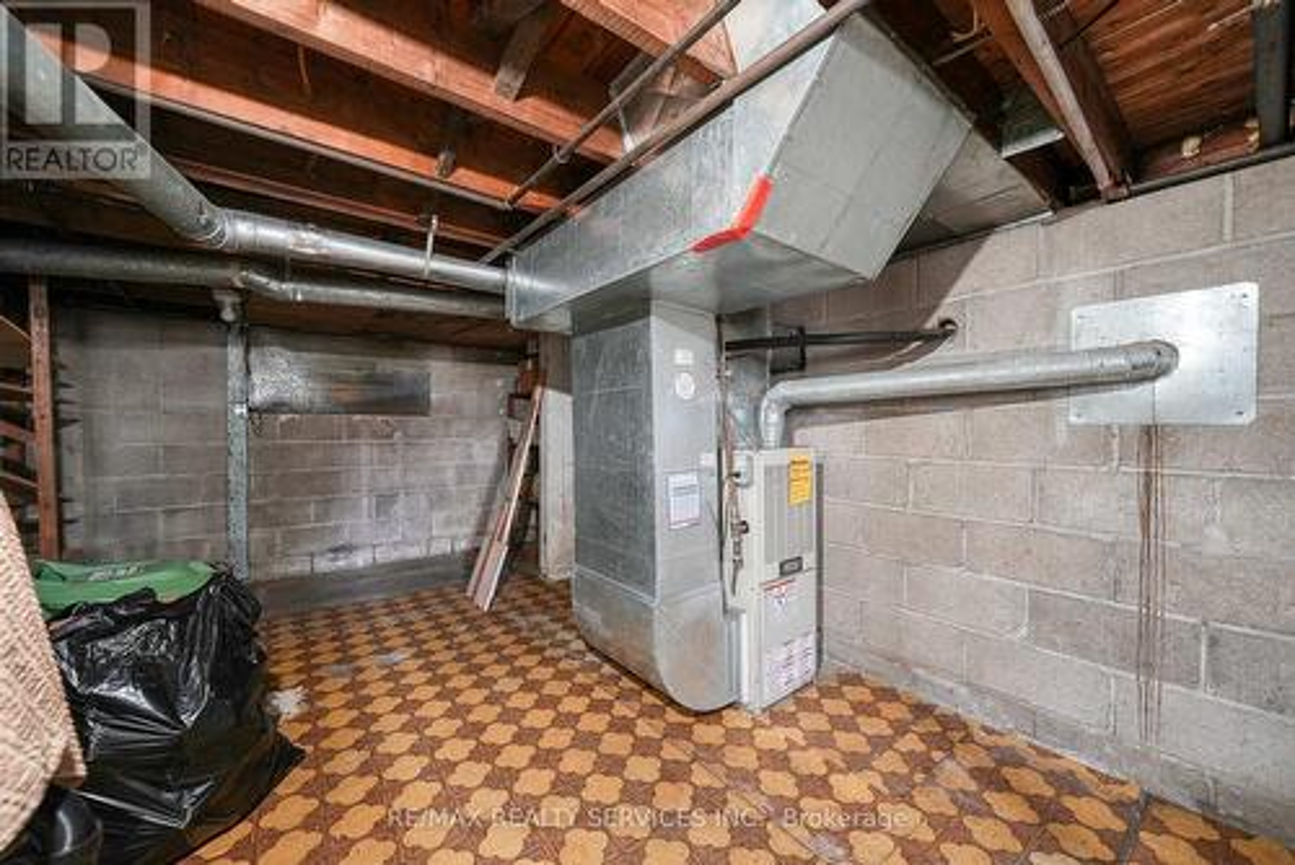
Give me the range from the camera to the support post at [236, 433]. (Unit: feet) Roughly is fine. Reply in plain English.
Looks like 11 ft.
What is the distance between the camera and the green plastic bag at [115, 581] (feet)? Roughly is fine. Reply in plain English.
6 ft, roughly.
